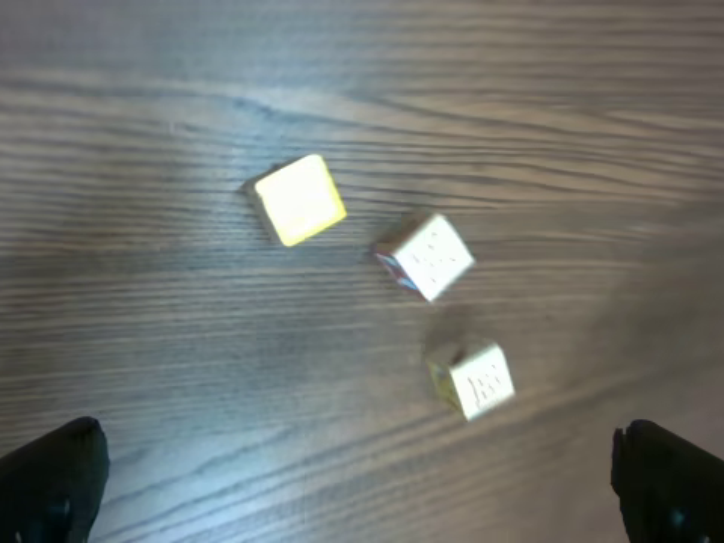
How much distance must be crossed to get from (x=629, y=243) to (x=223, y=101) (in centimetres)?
25.3

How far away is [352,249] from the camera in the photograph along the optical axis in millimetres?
244

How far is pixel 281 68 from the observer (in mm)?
219

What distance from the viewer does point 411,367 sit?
267 mm

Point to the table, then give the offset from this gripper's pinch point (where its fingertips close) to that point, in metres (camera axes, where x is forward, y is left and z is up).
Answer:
(625, 121), offset (0.196, -0.158, 0.123)

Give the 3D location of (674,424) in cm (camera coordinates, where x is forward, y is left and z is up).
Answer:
(34.9, -22.3, -10.9)

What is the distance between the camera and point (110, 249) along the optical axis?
0.206 metres

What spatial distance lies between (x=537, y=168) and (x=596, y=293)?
0.090m

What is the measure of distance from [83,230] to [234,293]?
0.224ft

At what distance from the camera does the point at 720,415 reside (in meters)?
0.366

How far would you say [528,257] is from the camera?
0.282 meters

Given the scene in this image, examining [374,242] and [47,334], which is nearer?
[47,334]

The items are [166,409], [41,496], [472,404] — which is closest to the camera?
[41,496]

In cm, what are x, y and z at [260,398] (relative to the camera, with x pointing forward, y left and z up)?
(24.0, 5.0, -6.3)

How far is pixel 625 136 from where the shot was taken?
0.293 m

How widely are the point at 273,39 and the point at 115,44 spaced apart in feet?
0.213

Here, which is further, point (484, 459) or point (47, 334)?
point (484, 459)

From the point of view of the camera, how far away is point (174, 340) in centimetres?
22.1
